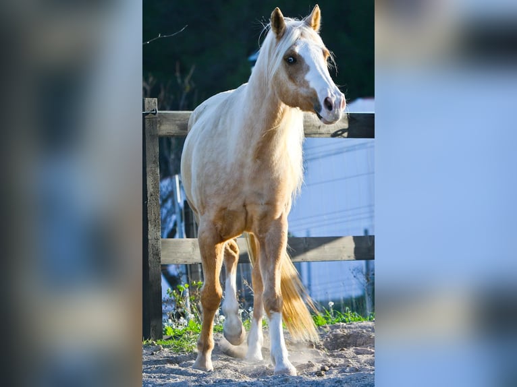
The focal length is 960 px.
1. Give me the depth of the palomino horse at (257, 183).
475 centimetres.
2. Is the palomino horse at (257, 183)'s width bigger than 30 centimetres?
Yes.
